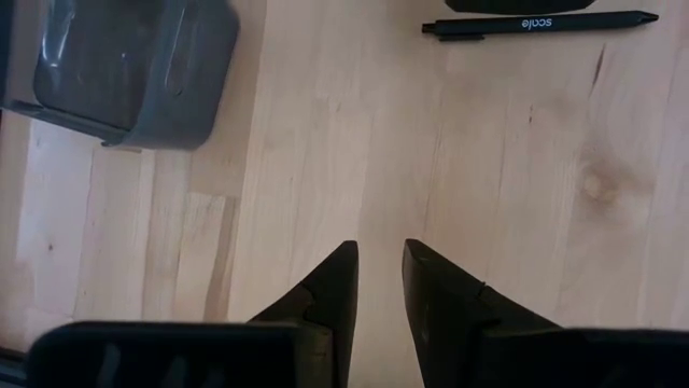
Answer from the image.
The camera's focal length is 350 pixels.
Say which is nearer to the lens: pixel (269, 67) or pixel (204, 25). Format: JSON
Answer:
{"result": "pixel (204, 25)"}
Check: pixel (439, 197) nearer than 190mm to camera? Format: JSON
Answer:
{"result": false}
Please verify whether the lens is less than 100mm from pixel (256, 40). Format: JSON
Answer:
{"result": false}
depth of pixel (618, 130)
I need it in millimeters. A rough figure will do. Format: JSON
Answer:
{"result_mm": 223}
